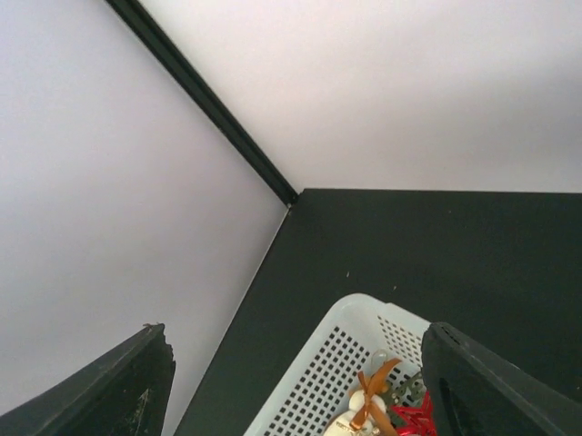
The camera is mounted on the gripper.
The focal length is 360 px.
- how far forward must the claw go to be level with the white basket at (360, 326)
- Roughly 278 millimetres.
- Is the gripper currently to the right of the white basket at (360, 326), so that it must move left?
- No
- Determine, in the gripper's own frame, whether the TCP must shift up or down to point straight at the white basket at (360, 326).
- Down.
